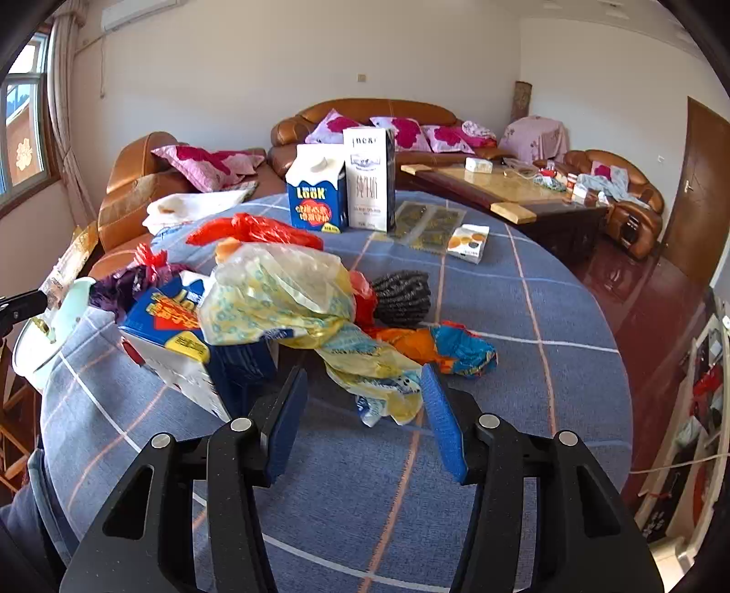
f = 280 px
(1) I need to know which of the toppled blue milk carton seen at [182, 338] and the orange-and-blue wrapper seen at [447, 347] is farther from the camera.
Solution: The orange-and-blue wrapper is farther.
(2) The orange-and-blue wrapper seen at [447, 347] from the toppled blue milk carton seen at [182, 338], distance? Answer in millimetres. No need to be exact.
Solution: About 148 millimeters, straight-line.
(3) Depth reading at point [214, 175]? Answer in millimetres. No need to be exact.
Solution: Maybe 1256 millimeters.
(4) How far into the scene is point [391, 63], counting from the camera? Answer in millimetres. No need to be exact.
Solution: Estimated at 2148 millimeters.
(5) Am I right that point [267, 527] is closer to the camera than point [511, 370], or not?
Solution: Yes.
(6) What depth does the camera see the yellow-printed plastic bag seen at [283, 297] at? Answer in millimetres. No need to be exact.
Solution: The depth is 121 millimeters.
